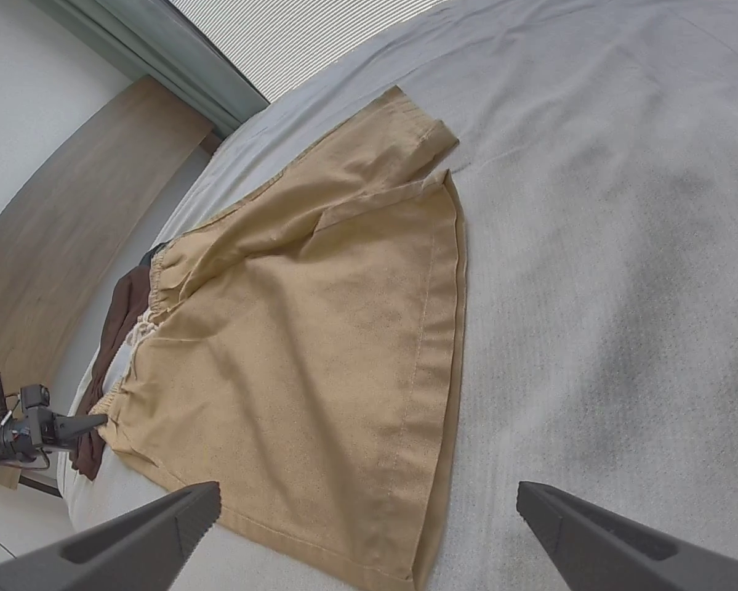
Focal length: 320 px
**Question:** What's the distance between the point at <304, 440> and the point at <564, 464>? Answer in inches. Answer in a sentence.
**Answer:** Taking depth into account, the point at <304, 440> and the point at <564, 464> are 5.7 in apart.

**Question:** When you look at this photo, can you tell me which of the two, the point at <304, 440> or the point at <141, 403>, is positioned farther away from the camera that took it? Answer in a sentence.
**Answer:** Of the point at <304, 440> and the point at <141, 403>, the more remote from the camera is the point at <141, 403>.

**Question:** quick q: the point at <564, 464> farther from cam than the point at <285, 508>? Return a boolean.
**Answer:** false

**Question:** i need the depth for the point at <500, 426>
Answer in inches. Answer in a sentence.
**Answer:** The camera sees the point at <500, 426> at a depth of 4.9 in.

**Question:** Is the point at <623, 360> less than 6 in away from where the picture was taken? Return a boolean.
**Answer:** true

